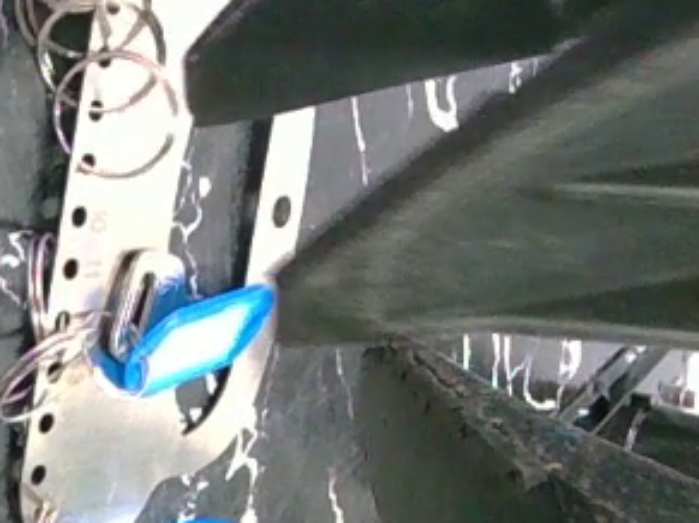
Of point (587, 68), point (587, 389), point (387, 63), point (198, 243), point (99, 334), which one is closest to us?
point (587, 68)

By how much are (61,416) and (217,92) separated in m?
0.074

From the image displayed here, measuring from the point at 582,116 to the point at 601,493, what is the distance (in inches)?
1.82

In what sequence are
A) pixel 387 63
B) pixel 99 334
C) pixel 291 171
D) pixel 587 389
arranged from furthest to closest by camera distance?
pixel 587 389 > pixel 291 171 > pixel 99 334 > pixel 387 63

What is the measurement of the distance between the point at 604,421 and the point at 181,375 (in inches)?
12.14

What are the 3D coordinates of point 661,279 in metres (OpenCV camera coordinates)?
(0.039, 0.002, 0.148)

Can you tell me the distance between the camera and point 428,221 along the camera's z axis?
0.419 feet

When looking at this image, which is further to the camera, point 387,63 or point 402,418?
point 387,63

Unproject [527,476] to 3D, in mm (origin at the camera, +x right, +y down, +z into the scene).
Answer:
(15, 19, 97)

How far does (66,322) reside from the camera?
197 millimetres

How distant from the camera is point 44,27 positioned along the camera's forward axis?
181 millimetres

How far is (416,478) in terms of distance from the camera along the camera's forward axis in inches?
5.02

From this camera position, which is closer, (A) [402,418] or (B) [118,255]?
(A) [402,418]

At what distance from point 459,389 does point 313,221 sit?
0.510 feet

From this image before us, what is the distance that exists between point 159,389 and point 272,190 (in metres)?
0.056

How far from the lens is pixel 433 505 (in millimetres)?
122

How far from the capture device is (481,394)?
0.119 m

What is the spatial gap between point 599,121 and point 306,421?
0.174 m

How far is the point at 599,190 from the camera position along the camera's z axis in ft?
0.426

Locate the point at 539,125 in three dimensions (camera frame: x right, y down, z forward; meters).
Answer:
(0.020, -0.015, 0.121)

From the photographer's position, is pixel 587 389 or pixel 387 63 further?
pixel 587 389

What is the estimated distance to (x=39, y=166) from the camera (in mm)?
185

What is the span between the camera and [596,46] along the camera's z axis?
0.119 m
